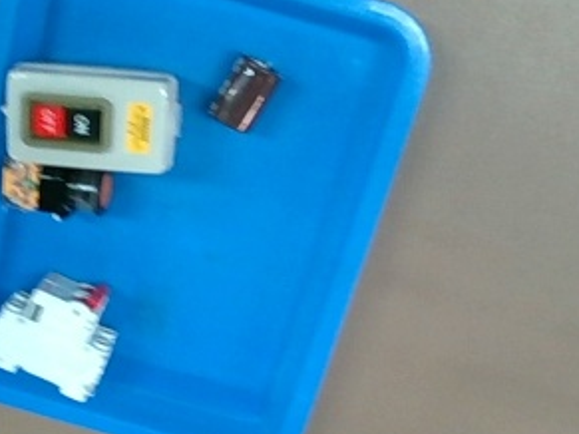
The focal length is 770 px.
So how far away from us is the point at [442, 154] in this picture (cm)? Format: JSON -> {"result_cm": 51.3}
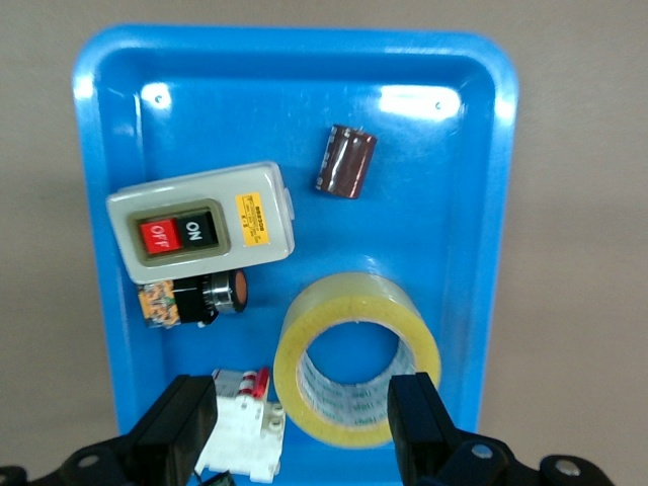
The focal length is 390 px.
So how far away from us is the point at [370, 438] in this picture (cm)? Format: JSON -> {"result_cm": 27.0}
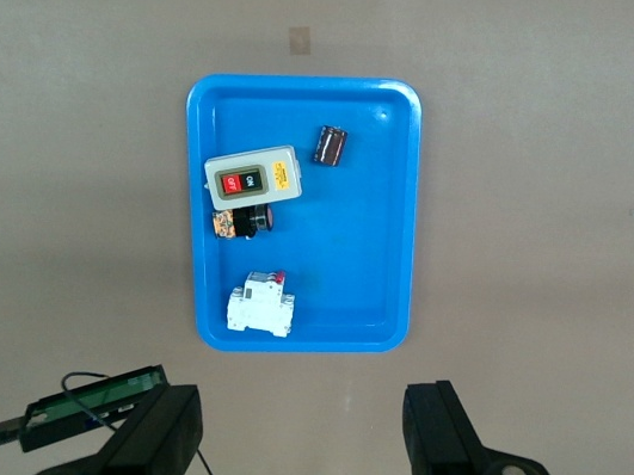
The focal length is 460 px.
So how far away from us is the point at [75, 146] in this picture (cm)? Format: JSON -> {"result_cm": 55.5}
